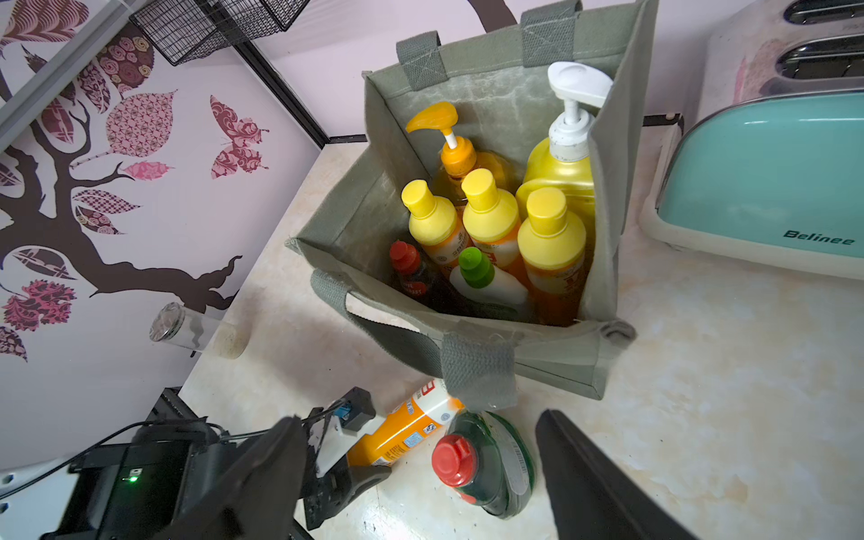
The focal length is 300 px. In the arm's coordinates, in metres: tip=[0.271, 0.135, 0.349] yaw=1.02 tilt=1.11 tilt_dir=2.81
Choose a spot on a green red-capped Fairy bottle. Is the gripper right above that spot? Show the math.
Green red-capped Fairy bottle: at (486, 462)
Going straight down, the gripper lands at: (541, 471)
Error right in the image: about -0.025 m
Error up in the image: about 0.001 m
Image right, in the arm's axes = (cos(yaw), sin(yaw)) = (cos(1.02), sin(1.02)) = (0.523, 0.852)
Image up, in the arm's axes = (-sin(yaw), cos(yaw)) = (-0.852, 0.523)
Move = error right * image right + error up * image up = -0.025 * (0.523, 0.852) + 0.001 * (-0.852, 0.523) = (-0.014, -0.021) m
Target = tip + move = (0.271, 0.135) + (-0.014, -0.021) = (0.257, 0.114) m
Distance to move = sqrt((-0.014)^2 + (-0.021)^2) = 0.025 m
Lined up (within 0.02 m)? 0.025 >= 0.02, so no
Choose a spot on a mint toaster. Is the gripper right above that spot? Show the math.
Mint toaster: at (766, 187)
Going straight down, the gripper lands at: (541, 471)
Error right in the image: about 0.252 m
Error up in the image: about 0.198 m
Image right, in the arm's axes = (cos(yaw), sin(yaw)) = (cos(1.02), sin(1.02)) = (0.523, 0.852)
Image up, in the arm's axes = (-sin(yaw), cos(yaw)) = (-0.852, 0.523)
Move = error right * image right + error up * image up = 0.252 * (0.523, 0.852) + 0.198 * (-0.852, 0.523) = (-0.037, 0.318) m
Target = tip + move = (0.271, 0.135) + (-0.037, 0.318) = (0.234, 0.453) m
Distance to move = sqrt((-0.037)^2 + 0.318^2) = 0.320 m
Lined up (within 0.02 m)? 0.320 >= 0.02, so no
